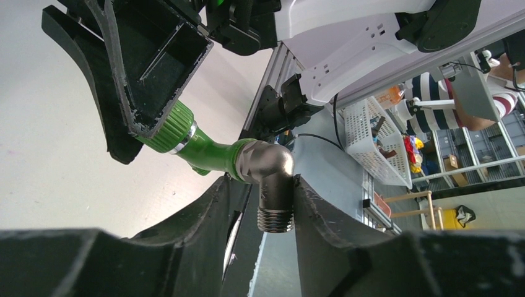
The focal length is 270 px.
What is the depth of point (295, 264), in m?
0.549
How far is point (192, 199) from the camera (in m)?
0.430
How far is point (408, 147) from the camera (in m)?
3.393
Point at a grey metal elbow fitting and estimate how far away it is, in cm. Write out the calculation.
Position in the image: (265, 159)
Edges: (264, 231), (265, 142)
Size in the image = sqrt((265 - 264)^2 + (231 - 142)^2) = 89 px
Real size ≈ 4.6 cm
Distance from the camera = focal length * real size / size in the image = 270 * 4.6 / 89 = 14.0 cm
